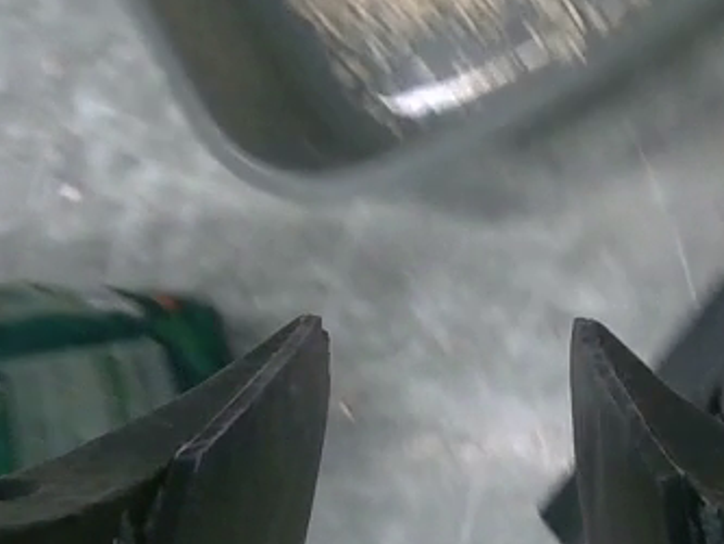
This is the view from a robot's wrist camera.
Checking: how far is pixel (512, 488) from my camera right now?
Approx. 29.3 centimeters

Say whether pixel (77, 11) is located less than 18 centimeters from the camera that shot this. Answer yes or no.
No

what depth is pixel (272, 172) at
Approx. 25.7 centimeters

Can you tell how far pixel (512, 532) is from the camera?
Approx. 29.4 centimeters

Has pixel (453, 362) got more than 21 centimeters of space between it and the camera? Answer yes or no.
Yes

